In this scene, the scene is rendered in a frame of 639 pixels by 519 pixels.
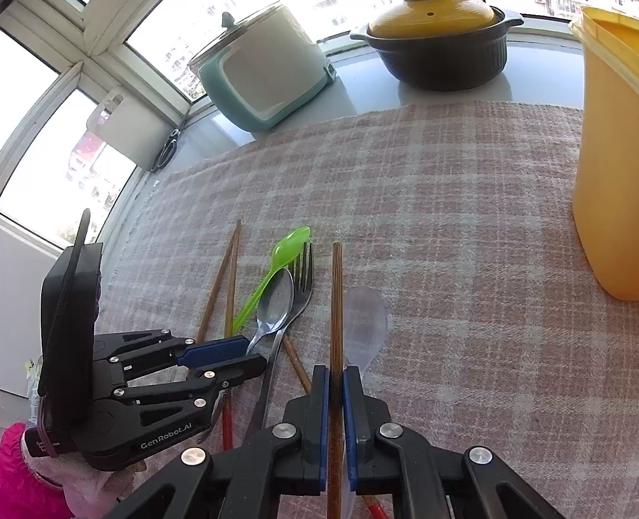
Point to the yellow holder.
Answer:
[636,166]

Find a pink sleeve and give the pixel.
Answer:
(5, 503)

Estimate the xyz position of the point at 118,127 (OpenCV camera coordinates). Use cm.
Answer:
(-48.1, -33.7, 52.8)

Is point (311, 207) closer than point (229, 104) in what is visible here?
Yes

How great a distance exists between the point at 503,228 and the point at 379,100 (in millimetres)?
220

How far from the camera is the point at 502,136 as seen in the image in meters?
0.202

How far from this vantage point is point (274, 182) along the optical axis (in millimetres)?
312

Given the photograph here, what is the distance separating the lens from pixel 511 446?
0.110 meters

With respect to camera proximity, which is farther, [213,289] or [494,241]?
[213,289]

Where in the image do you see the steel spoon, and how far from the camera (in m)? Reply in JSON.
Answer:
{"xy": [275, 306], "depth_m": 0.232}

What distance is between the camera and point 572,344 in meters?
0.117

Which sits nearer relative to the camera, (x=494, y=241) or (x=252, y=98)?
(x=494, y=241)

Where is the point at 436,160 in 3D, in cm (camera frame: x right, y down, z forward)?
(9.6, -8.6, 22.2)

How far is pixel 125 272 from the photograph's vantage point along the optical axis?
0.438 m

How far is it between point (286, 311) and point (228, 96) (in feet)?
0.865

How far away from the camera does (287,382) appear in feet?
0.644

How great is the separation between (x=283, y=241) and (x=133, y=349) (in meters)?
0.148

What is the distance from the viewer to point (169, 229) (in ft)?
1.309

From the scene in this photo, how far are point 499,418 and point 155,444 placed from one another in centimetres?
18.9

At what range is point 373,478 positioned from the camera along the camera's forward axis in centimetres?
5.8
